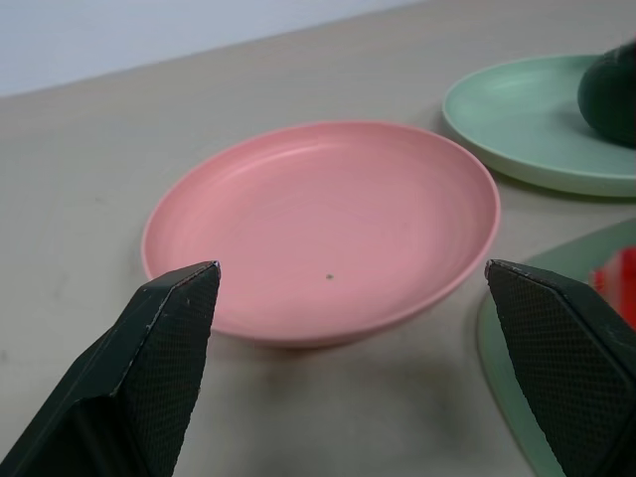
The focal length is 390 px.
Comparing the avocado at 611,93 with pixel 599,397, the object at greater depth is the avocado at 611,93.
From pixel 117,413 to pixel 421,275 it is 15.5 cm.
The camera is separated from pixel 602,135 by 26.4 cm.
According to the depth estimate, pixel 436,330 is 17.1 cm from the camera.
